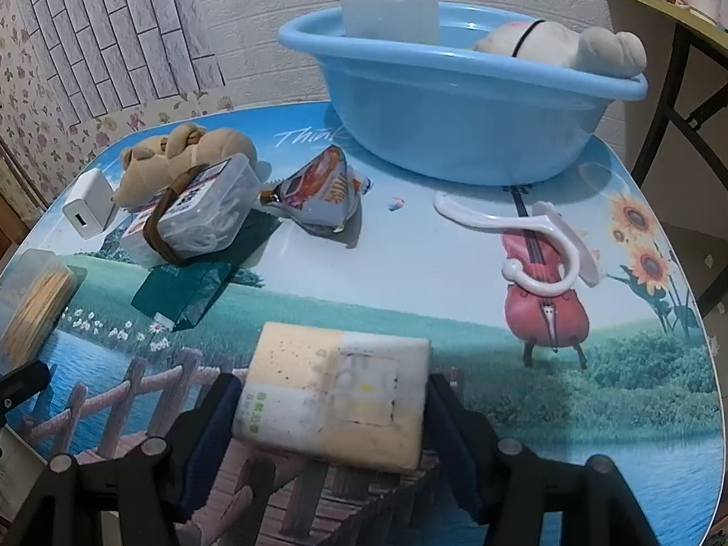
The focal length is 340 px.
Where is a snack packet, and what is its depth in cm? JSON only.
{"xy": [323, 189], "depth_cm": 16.5}
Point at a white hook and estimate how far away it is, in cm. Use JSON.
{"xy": [573, 253], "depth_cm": 13.7}
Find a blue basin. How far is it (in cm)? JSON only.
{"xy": [457, 98], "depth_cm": 12.9}
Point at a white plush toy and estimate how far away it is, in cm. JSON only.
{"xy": [563, 48], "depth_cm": 11.3}
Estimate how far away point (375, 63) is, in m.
0.128
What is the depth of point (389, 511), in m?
0.098
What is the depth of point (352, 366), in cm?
10.9
